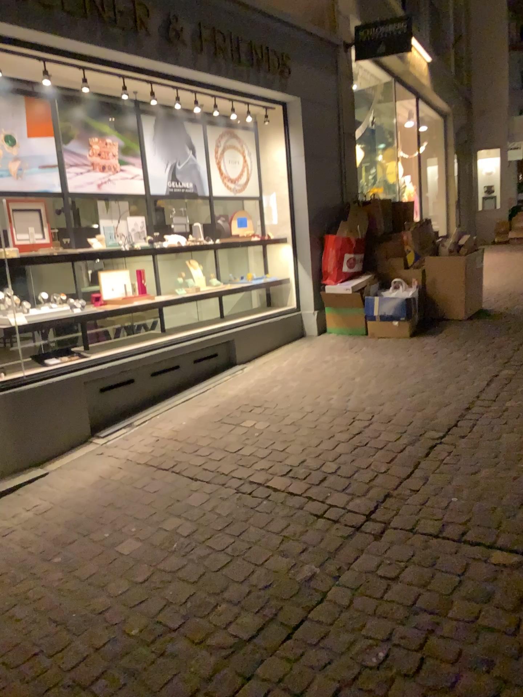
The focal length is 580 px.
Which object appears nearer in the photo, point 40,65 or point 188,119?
point 40,65

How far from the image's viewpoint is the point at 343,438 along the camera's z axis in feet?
10.9

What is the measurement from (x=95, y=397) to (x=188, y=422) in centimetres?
66

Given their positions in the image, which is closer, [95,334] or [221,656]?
[221,656]

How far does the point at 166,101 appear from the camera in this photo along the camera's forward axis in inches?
183

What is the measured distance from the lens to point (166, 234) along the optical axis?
188 inches

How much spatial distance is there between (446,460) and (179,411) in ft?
6.22

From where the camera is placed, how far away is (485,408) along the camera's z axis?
3465 millimetres

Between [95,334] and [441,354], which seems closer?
[95,334]

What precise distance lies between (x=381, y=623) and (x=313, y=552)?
483mm

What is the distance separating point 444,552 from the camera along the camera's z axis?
2.15m

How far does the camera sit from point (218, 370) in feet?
16.1

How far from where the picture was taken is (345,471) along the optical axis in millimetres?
2936

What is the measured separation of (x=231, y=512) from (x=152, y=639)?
80cm

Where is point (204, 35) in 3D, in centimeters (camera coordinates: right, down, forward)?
(-42, -227, 431)

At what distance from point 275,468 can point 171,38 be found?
3.04 m

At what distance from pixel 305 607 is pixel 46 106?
3.51m

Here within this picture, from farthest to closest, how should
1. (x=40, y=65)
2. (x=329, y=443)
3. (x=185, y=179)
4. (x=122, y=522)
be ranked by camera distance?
1. (x=185, y=179)
2. (x=40, y=65)
3. (x=329, y=443)
4. (x=122, y=522)

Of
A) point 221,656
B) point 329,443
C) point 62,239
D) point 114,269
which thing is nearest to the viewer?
point 221,656

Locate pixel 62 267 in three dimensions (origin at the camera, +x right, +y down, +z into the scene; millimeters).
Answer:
(-1300, -487, 3812)

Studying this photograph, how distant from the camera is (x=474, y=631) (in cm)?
175

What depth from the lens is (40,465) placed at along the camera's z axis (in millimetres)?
3463

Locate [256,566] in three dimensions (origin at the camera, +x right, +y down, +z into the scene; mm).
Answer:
(-17, 883, 2268)
